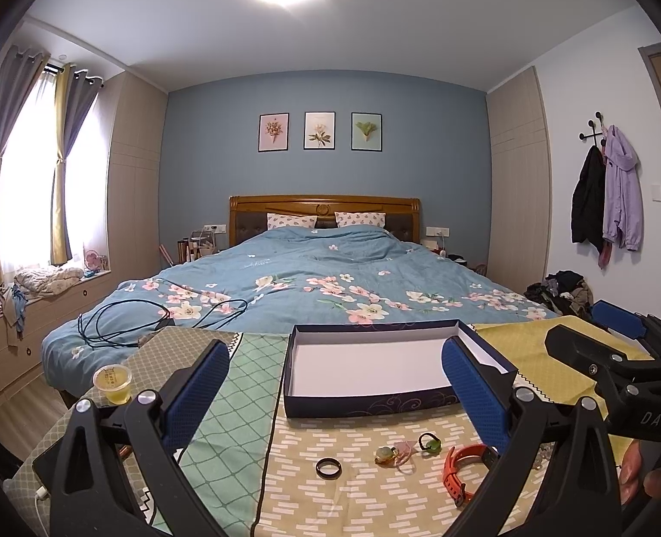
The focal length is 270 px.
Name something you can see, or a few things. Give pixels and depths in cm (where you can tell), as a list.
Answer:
- white cable [41,493]
- orange wristband [461,466]: 17.2 cm
- shallow dark blue box [375,408]: 25.7 cm
- black ring [329,468]

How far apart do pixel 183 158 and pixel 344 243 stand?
6.579 feet

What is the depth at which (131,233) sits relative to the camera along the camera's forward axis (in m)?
2.049

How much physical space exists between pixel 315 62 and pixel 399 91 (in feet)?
2.966

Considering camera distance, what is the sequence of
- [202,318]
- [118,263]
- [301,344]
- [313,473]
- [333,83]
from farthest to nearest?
[333,83], [118,263], [202,318], [301,344], [313,473]

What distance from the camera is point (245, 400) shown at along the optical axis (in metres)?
0.275

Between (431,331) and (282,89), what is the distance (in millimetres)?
2703

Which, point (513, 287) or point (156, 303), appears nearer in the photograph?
point (156, 303)

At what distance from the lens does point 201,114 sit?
2.261 metres

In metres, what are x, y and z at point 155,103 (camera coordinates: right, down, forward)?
(-1.934, -1.793, 1.997)

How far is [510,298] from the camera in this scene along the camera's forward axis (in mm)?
889

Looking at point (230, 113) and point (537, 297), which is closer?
point (537, 297)

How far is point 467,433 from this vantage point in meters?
0.214

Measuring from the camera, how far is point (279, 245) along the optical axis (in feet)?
6.126

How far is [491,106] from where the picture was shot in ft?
6.864

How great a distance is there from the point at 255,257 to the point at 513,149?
2.450m

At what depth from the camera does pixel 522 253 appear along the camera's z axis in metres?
1.921

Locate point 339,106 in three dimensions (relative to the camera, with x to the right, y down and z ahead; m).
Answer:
(0.084, -1.578, 2.250)
